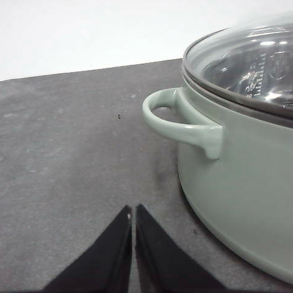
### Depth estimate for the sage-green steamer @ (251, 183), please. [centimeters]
That's 17.4 cm.

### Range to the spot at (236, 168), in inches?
7.0 in.

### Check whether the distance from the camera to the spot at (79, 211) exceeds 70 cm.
nope

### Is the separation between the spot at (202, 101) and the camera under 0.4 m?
yep

